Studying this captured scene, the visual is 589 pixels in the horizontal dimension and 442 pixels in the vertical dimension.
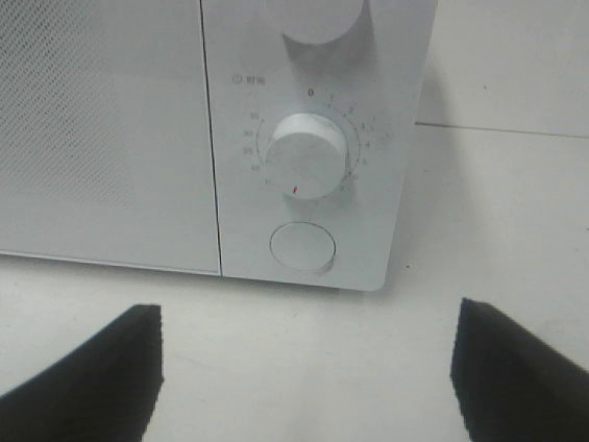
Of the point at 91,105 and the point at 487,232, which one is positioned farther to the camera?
the point at 487,232

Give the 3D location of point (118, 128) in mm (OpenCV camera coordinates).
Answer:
(-85, -44, 253)

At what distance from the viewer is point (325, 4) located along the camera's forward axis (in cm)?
18.7

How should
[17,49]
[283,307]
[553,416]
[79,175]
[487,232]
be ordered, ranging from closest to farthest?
[553,416] → [17,49] → [79,175] → [283,307] → [487,232]

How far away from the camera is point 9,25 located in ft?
0.746

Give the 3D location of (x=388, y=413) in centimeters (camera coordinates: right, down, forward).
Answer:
(4.6, 9.4, 25.9)

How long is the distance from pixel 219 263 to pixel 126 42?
0.128 meters

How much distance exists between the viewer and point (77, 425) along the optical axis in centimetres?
8.0

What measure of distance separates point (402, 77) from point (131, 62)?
0.388 feet

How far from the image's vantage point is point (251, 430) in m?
0.250

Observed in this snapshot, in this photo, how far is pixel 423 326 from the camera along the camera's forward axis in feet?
0.991

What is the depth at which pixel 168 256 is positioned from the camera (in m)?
0.301

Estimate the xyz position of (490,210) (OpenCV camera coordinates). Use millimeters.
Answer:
(150, -8, 397)

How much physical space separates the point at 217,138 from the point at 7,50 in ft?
0.322

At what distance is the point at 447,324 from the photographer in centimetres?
30.4

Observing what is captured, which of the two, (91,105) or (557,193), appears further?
(557,193)

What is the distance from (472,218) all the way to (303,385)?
0.638ft

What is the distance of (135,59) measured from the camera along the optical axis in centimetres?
23.0

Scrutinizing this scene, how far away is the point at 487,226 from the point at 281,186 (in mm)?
205

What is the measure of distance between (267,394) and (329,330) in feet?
0.174

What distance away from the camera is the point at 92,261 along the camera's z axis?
312 millimetres

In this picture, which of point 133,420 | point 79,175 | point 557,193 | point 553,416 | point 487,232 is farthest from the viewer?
point 557,193

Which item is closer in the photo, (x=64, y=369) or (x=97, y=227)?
(x=64, y=369)
